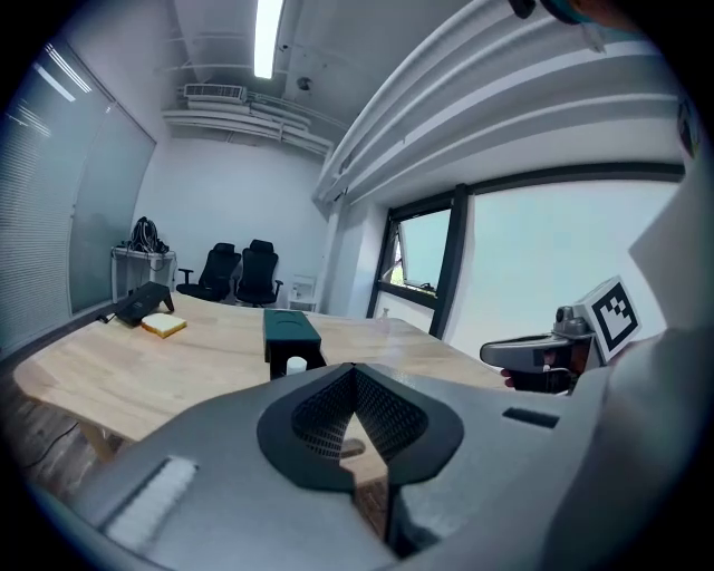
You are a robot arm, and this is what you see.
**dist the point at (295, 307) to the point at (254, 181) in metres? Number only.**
2.11

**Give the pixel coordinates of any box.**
(287, 328)

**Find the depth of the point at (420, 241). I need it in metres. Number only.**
1.68

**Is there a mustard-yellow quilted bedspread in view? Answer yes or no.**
no

